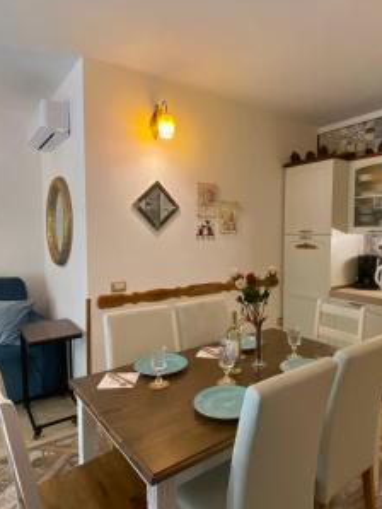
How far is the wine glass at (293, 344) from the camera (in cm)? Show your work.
Opposite edges: (292, 327), (296, 357)
Actual size ≈ 14.8 cm
Size in pixels = √((296 - 292)² + (357 - 327)²) = 30 px
Focal length ≈ 370 px
Depth = focal length · actual size / size in pixels = 370 · 14.8 / 30 = 182.5 cm
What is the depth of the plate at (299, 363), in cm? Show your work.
Opposite edges: (281, 372), (315, 359)
Actual size ≈ 17.4 cm
Size in pixels = √((315 - 281)² + (372 - 359)²) = 36 px
Depth = focal length · actual size / size in pixels = 370 · 17.4 / 36 = 178.8 cm
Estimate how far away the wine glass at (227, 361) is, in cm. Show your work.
Opposite edges: (230, 337), (227, 384)
Actual size ≈ 20.3 cm
Size in pixels = √((230 - 227)² + (384 - 337)²) = 47 px
Depth = focal length · actual size / size in pixels = 370 · 20.3 / 47 = 159.8 cm
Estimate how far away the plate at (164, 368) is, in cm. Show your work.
Opposite edges: (134, 368), (188, 361)
Actual size ≈ 25.6 cm
Size in pixels = √((188 - 134)² + (368 - 361)²) = 54 px
Depth = focal length · actual size / size in pixels = 370 · 25.6 / 54 = 175.4 cm
